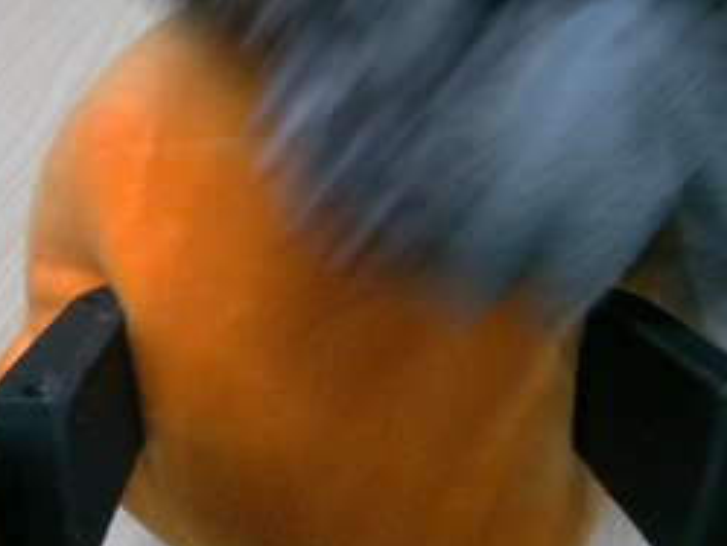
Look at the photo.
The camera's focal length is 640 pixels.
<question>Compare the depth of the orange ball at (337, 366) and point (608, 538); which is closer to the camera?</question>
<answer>the orange ball at (337, 366)</answer>
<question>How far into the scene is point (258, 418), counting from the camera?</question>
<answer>0.082m</answer>
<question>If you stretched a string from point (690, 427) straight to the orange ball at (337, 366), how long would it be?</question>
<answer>0.042m</answer>
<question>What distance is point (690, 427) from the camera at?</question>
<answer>0.078m</answer>
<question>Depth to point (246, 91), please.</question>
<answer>0.081m</answer>
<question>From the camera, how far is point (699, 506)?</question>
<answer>0.077m</answer>
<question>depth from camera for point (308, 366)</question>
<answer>0.080m</answer>
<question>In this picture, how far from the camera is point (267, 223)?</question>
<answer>0.079m</answer>
